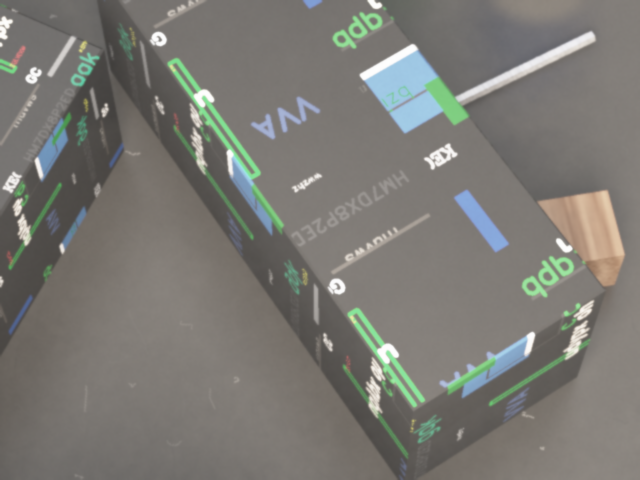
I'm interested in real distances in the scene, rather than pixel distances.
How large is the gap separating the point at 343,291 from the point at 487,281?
4.3 cm

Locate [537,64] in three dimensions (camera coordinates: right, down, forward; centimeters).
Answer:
(7.8, -6.3, 69.5)

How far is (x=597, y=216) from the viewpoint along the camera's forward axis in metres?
0.646

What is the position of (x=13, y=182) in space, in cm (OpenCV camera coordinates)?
(-9.5, -1.8, 59.9)

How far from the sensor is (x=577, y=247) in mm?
642

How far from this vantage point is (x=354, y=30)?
2.031 ft

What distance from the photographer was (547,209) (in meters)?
0.648

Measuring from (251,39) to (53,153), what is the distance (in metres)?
0.073

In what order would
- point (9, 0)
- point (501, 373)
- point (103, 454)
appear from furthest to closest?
point (9, 0) > point (103, 454) > point (501, 373)

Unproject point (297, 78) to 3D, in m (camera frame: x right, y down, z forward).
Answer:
(-0.007, -0.051, 0.612)

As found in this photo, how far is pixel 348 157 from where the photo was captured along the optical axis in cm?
60.0

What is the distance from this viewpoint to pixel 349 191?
1.951 ft

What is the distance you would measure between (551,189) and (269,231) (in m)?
0.121

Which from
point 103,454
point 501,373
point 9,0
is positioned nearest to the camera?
point 501,373

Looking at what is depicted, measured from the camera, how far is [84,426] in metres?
0.641

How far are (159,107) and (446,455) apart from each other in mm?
152

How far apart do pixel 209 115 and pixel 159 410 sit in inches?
4.11

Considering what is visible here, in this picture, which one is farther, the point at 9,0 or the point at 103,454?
the point at 9,0

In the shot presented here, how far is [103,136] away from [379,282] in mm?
127

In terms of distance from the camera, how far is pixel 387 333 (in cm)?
57.5

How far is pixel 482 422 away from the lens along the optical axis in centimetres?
62.2

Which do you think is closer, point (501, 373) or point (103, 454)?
point (501, 373)

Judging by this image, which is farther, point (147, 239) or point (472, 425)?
point (147, 239)
